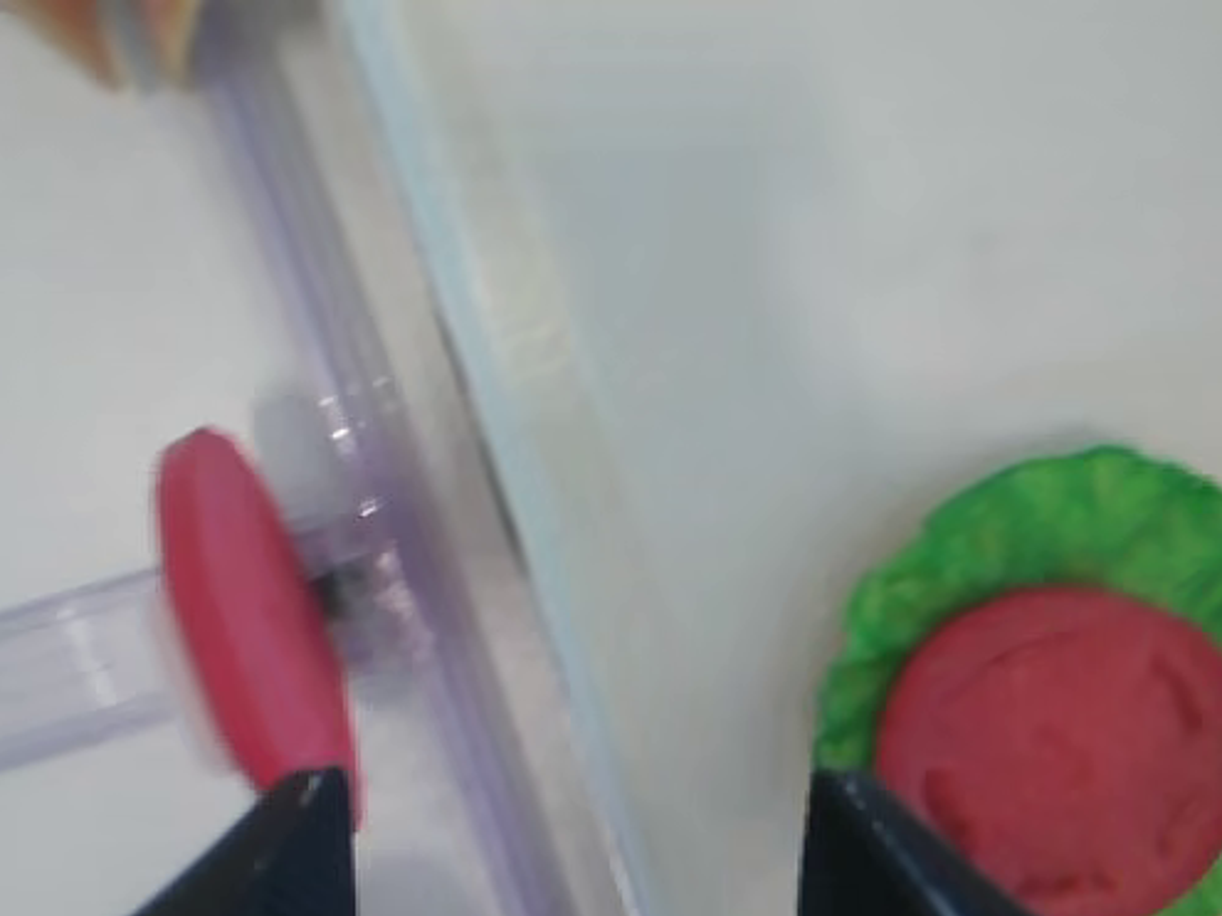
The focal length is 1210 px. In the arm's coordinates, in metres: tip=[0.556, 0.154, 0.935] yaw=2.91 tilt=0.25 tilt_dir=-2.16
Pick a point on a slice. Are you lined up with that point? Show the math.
Slice: at (1060, 729)
Where the gripper would land: (510, 570)
Error right in the picture ≈ 0.114 m
Error up in the picture ≈ -0.031 m
Picture right, in the arm's axes = (cos(yaw), sin(yaw)) = (cos(2.91), sin(2.91)) = (-0.973, 0.230)
Picture up, in the arm's axes = (-sin(yaw), cos(yaw)) = (-0.230, -0.973)
Move = error right × picture right + error up × picture up = 0.114 × (-0.973, 0.230) + (-0.031) × (-0.230, -0.973) = (-0.104, 0.056) m
New position = tip + move = (0.556, 0.154) + (-0.104, 0.056) = (0.452, 0.210) m
Distance to move = √((-0.104)² + 0.056²) = 0.118 m
Lined up (within 0.02 m)? 0.118 ≥ 0.02, so no
